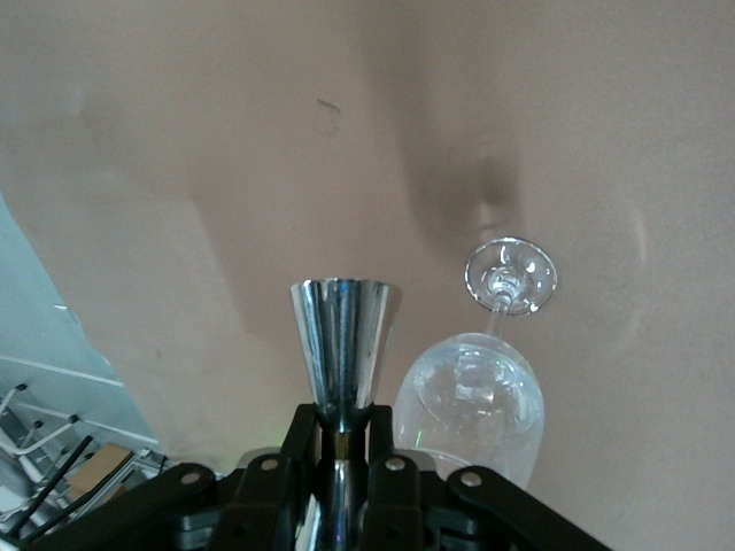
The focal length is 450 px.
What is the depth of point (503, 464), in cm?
22.4
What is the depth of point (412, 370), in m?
0.251
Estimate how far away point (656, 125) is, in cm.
25.9
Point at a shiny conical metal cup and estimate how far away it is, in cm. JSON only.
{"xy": [346, 316], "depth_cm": 14.1}
